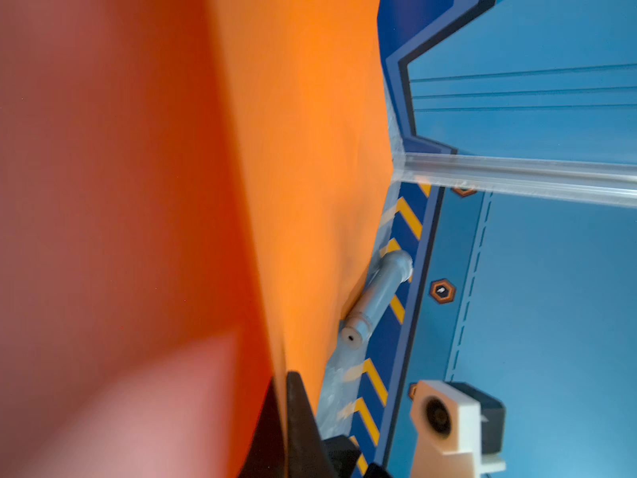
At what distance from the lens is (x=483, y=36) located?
0.777 feet

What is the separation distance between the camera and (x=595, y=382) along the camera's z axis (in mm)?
476

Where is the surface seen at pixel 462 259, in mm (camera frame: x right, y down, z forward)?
(269, 37, 547)

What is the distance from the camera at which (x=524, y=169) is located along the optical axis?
0.492m

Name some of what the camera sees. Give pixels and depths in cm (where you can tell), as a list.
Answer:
- microphone (376, 298): 36.7 cm
- orange paper (307, 165)

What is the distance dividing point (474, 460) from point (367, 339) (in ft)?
0.504

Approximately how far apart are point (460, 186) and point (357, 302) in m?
0.334

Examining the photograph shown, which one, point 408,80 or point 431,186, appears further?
point 431,186

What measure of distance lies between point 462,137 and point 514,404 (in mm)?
435

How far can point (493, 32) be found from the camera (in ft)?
0.756

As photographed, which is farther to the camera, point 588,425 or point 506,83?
point 588,425

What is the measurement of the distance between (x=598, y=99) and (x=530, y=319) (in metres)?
0.342

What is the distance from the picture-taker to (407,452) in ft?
1.854

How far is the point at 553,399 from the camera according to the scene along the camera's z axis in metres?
0.492

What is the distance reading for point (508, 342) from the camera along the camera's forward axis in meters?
0.517

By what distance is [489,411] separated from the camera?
0.180 m

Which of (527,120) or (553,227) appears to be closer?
(527,120)

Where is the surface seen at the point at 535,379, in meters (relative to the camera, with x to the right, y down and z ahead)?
(0.360, 0.221, 0.501)
